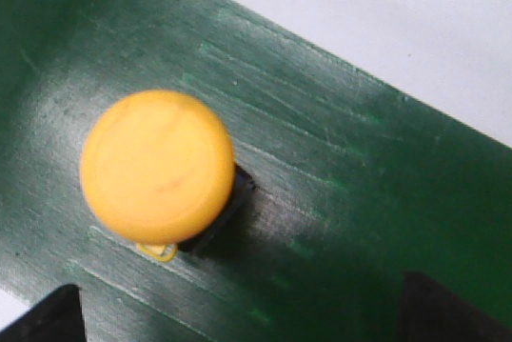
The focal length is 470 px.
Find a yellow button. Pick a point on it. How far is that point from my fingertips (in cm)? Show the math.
Where the fingertips would meet: at (248, 315), depth: about 11.7 cm
Yellow button: at (158, 170), depth: about 10.8 cm
Ahead = object depth - fingertip depth = 10.8 - 11.7 = -0.9 cm
Right of the fingertips: about -2.1 cm
Down from the fingertips: about -3.6 cm
Distance = sqrt(ahead^2 + right^2 + down^2) = sqrt((-0.9)^2 + (-2.1)^2 + (-3.6)^2) = 4.3 cm
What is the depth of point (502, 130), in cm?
24.5
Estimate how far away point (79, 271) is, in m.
0.18
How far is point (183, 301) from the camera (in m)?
0.18
